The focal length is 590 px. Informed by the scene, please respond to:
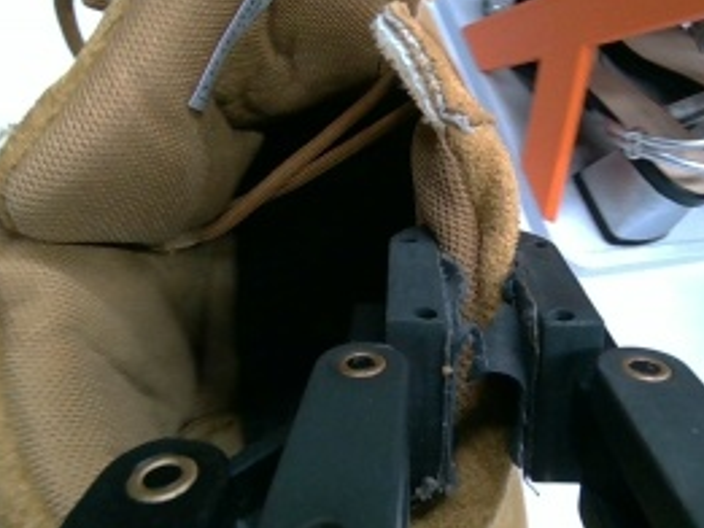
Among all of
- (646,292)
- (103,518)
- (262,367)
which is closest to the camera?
(103,518)

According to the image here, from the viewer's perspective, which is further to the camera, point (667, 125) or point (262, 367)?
point (667, 125)

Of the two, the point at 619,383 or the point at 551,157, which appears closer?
the point at 619,383

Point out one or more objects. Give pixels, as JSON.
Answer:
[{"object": "boot", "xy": [117, 168]}]

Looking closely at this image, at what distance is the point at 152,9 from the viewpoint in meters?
0.091

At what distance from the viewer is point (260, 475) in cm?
6.8

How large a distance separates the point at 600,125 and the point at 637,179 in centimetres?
3.5

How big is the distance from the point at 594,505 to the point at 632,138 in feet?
0.778

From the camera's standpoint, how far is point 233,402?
172 mm

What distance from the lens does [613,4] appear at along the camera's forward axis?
0.247 m

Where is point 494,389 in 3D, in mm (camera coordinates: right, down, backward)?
(22, 19, -87)

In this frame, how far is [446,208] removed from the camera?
99 mm

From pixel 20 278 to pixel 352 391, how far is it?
66 mm

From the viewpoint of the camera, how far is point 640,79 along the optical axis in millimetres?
377

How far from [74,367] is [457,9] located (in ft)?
1.157

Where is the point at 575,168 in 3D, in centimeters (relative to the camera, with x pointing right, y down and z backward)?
(13.7, -5.8, -34.3)

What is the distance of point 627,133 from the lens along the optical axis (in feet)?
0.883

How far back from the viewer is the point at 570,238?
31.0 centimetres
